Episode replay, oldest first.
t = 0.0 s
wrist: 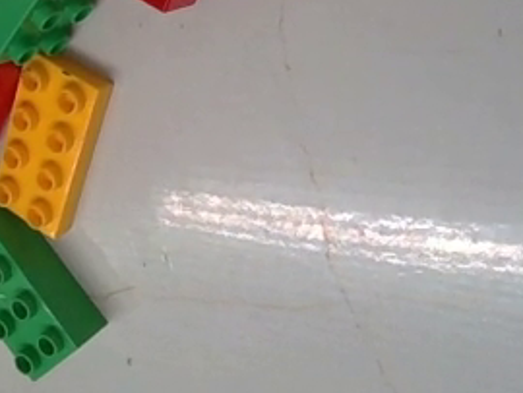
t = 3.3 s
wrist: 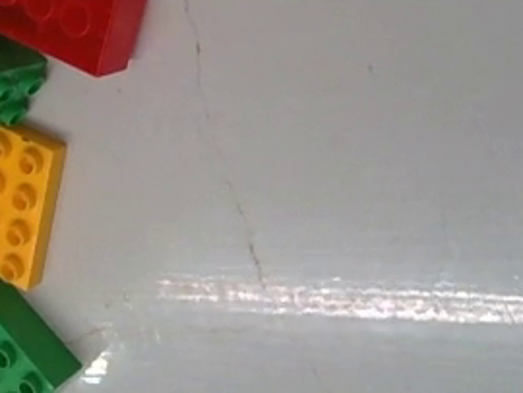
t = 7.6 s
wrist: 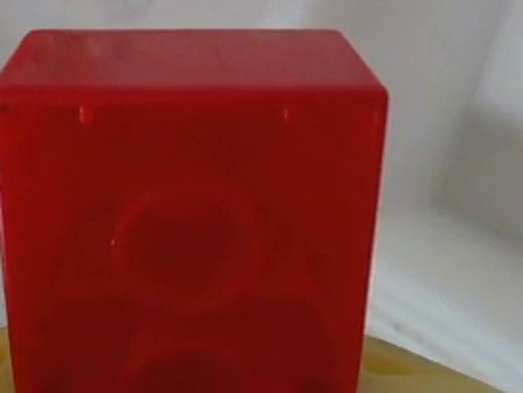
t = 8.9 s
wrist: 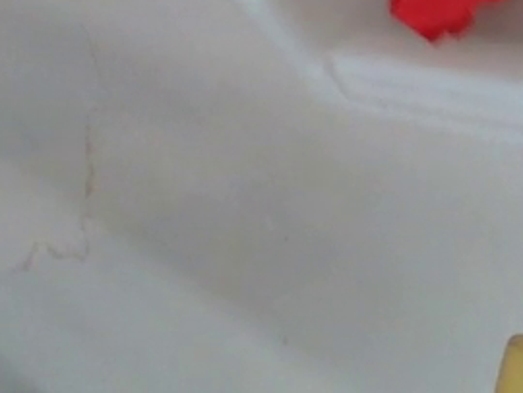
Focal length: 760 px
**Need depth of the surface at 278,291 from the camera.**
34.2 cm

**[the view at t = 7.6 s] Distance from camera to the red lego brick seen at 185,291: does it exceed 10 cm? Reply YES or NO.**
NO

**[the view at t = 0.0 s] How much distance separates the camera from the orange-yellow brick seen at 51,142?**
25.5 cm

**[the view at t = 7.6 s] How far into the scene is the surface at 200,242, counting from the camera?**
6.2 cm

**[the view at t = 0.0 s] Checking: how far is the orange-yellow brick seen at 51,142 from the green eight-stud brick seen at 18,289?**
5.8 cm

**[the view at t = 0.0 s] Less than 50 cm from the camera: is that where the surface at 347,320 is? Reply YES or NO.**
YES

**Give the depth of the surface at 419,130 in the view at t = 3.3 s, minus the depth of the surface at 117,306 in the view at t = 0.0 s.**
-4.7 cm

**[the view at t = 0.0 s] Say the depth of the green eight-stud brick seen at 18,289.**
27.5 cm

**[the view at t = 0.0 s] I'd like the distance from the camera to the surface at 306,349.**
25.6 cm

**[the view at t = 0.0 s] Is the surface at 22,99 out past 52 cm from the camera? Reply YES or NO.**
NO

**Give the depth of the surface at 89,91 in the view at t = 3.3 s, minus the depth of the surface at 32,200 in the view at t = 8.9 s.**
-16.7 cm

